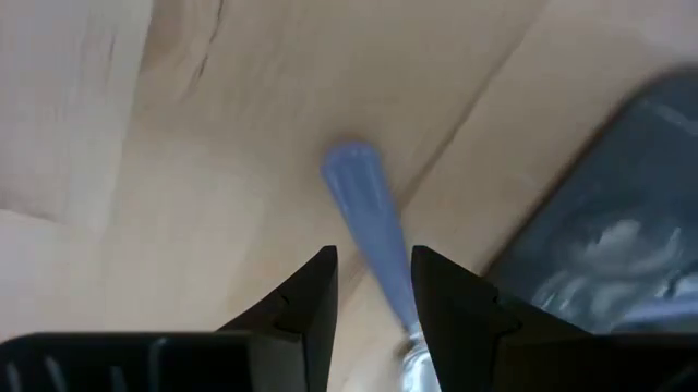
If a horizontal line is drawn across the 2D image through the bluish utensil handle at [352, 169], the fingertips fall below it.
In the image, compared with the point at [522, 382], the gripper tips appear higher.
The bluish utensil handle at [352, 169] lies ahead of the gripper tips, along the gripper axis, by 1.3 centimeters.
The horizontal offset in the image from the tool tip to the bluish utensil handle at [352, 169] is 0.9 centimeters left.
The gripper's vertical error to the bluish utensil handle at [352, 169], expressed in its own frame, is 2.5 centimeters up.
